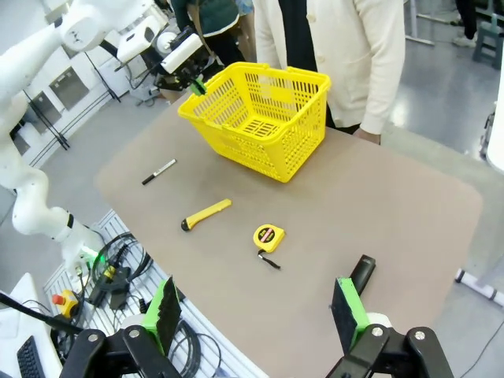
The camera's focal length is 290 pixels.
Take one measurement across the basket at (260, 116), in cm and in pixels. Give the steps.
True size ~ 27.4 cm
Opposite edges: (234, 160), (275, 69)
Size in the image = sqrt((275 - 234)**2 + (160 - 69)**2) = 100 px
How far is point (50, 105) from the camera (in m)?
3.382
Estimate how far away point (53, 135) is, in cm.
358.0
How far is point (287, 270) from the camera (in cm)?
58.2
